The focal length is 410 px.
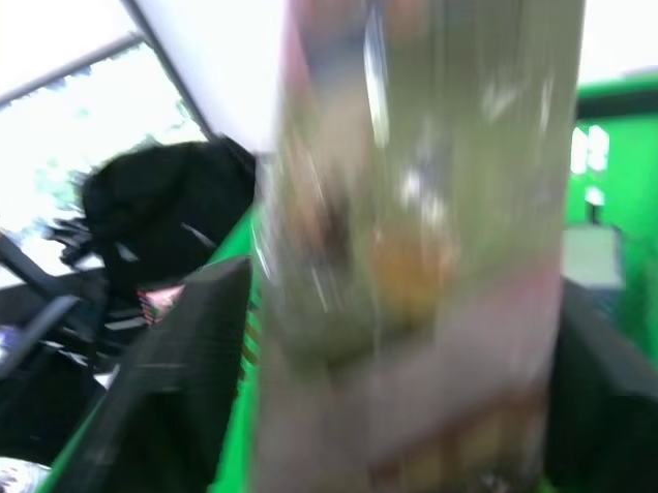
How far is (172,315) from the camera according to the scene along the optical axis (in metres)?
0.074

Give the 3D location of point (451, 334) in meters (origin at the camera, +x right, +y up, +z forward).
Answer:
(0.019, -0.014, 0.064)

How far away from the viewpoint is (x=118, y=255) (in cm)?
85.6

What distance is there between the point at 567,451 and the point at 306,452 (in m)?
0.042

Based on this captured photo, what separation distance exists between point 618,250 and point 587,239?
0.022 metres

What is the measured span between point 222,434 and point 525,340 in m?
0.056

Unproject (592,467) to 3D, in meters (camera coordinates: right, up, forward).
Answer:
(0.041, -0.035, 0.063)

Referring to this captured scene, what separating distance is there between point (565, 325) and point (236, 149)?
842 mm

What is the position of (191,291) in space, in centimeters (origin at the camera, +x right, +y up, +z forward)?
(-2.7, -0.9, 8.0)

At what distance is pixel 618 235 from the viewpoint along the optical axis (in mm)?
214

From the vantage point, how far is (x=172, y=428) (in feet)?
0.209

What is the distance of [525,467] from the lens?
2.66 inches

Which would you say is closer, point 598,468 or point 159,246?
point 598,468

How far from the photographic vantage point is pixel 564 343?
0.066 m

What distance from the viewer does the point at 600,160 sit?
27.2 centimetres

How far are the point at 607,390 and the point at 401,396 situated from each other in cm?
3.0

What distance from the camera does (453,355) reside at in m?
0.064

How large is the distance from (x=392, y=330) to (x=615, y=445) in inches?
1.48

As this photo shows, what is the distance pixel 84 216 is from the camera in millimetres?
857

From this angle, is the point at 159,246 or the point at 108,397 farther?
the point at 159,246
